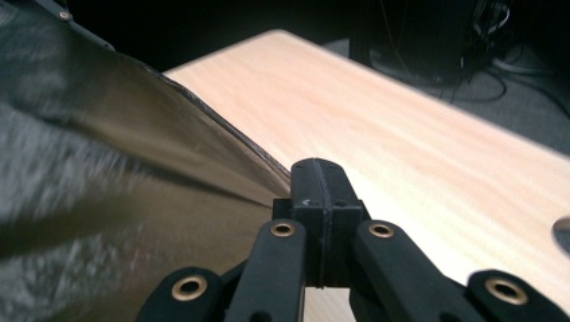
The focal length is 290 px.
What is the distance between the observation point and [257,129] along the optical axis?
36.9cm

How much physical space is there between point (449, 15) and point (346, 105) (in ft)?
4.062

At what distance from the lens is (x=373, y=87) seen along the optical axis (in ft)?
1.331

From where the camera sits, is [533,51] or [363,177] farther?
[533,51]

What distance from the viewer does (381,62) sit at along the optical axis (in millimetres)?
1599

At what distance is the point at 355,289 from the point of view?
0.243 ft

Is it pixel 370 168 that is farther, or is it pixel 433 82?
pixel 433 82

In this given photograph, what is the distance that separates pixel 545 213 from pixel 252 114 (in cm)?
32.1

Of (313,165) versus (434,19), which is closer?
(313,165)

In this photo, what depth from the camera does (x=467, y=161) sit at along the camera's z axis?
0.969 feet

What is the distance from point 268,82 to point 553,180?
13.95 inches

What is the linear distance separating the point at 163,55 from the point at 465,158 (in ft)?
3.675

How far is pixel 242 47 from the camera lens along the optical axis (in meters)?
0.549

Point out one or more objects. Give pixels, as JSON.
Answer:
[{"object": "bag film", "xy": [121, 187]}]

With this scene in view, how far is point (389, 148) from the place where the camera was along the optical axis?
0.321 m

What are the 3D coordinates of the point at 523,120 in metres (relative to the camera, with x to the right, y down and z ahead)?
(1.083, -0.185, 1.313)

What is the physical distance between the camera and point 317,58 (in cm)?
48.4

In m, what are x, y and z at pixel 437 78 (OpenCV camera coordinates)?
(0.780, -0.421, 1.481)
